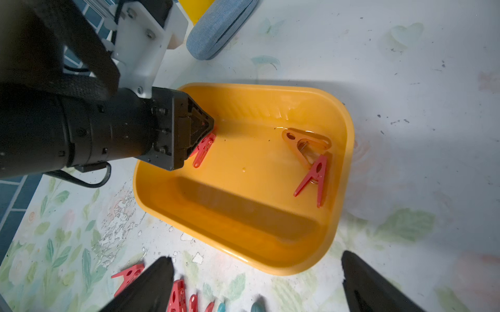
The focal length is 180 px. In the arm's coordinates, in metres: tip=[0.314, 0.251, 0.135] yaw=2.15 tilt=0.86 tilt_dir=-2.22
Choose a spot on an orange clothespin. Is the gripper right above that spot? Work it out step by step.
Orange clothespin: pixel (297, 140)
Going straight down, the gripper lands at: (290, 243)
Offset right in the image ≈ 0.018 m
Offset up in the image ≈ 0.113 m
Image right, in the arm's axes = (cos(yaw), sin(yaw)) = (cos(2.15), sin(2.15)) = (-0.547, 0.837)
Image up, in the arm's axes = (-sin(yaw), cos(yaw)) = (-0.837, -0.547)
Move = offset right · image right + offset up · image up = 0.018 · (-0.547, 0.837) + 0.113 · (-0.837, -0.547) = (-0.104, -0.047) m
Target = tip + move = (0.314, 0.251) + (-0.104, -0.047) = (0.210, 0.204) m
Distance to move = √((-0.104)² + (-0.047)²) = 0.114 m
Lined up (within 0.02 m)? 0.114 ≥ 0.02, so no
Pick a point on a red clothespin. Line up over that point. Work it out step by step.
Red clothespin: pixel (201, 152)
Going straight down, the gripper lands at: (290, 243)
Offset right in the image ≈ -0.129 m
Offset up in the image ≈ 0.118 m
Image right, in the arm's axes = (cos(yaw), sin(yaw)) = (cos(2.15), sin(2.15)) = (-0.547, 0.837)
Image up, in the arm's axes = (-sin(yaw), cos(yaw)) = (-0.837, -0.547)
Move = offset right · image right + offset up · image up = -0.129 · (-0.547, 0.837) + 0.118 · (-0.837, -0.547) = (-0.028, -0.173) m
Target = tip + move = (0.314, 0.251) + (-0.028, -0.173) = (0.286, 0.078) m
Distance to move = √((-0.028)² + (-0.173)²) = 0.175 m
Already lined up (within 0.02 m)? 0.175 ≥ 0.02, so no
